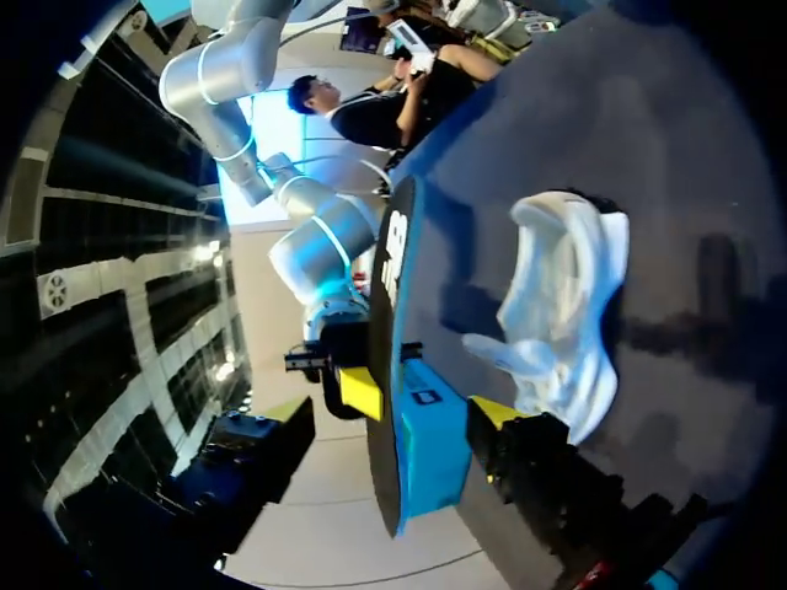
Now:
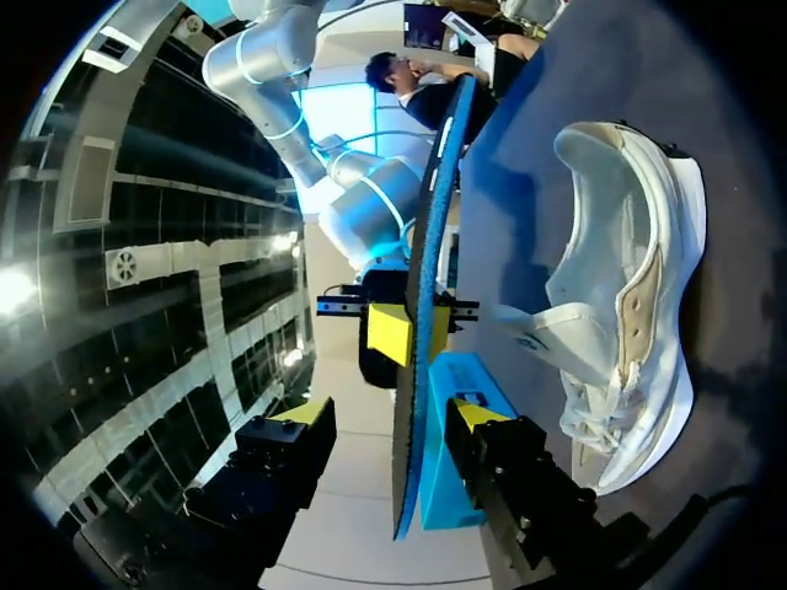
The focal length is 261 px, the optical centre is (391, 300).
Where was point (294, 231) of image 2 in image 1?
[216, 240]
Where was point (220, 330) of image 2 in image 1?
[152, 351]
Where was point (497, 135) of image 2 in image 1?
[437, 155]
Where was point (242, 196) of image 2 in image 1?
[165, 206]
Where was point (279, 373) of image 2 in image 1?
[214, 389]
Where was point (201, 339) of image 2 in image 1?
[134, 364]
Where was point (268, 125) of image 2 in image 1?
[219, 147]
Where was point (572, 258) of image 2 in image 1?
[517, 292]
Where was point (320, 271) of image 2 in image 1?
[247, 282]
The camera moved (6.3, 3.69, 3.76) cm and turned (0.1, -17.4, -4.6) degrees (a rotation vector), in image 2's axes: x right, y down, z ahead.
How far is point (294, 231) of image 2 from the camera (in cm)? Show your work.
Same point in image 1: (216, 240)
Lens distortion: too large to triangulate
Depth ≈ 590.6 cm
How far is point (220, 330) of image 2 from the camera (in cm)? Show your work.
Same point in image 1: (152, 351)
Lens distortion: too large to triangulate
Depth ≈ 388.2 cm
